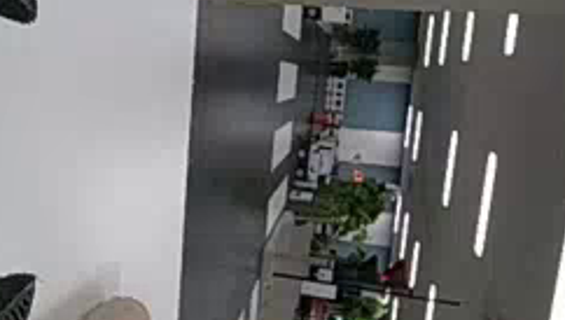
What's the depth to the spot at (x=353, y=40)?

Around 13.33 metres.

How far is the spot at (x=17, y=157) from where the picture was taken?

Around 0.29 metres.

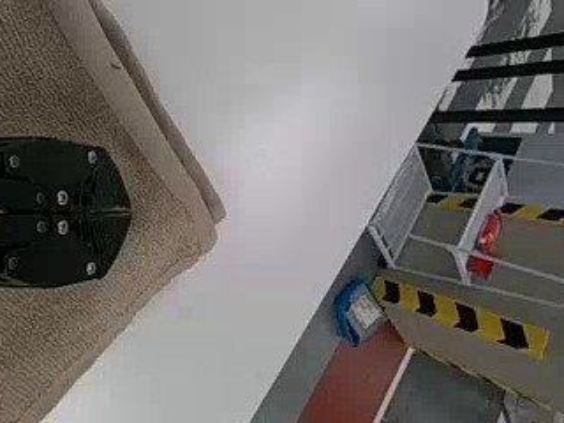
What's the depth to the spot at (x=411, y=25)?

Around 0.44 metres.

How far is the spot at (x=208, y=36) from where the picture was taken?

Around 0.26 metres.

